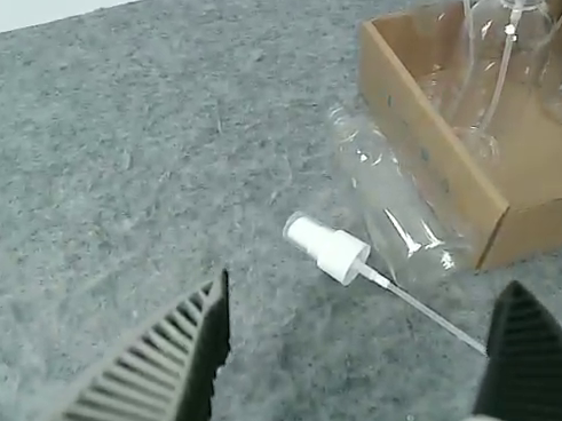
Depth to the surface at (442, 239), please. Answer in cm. 27.4 centimetres
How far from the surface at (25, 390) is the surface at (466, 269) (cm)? 22.0 centimetres
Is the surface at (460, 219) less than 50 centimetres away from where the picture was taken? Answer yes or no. yes
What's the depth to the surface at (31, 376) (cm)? 24.7 centimetres
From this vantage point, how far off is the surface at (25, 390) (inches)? 9.6 inches
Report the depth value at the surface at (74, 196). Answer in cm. 31.2 centimetres
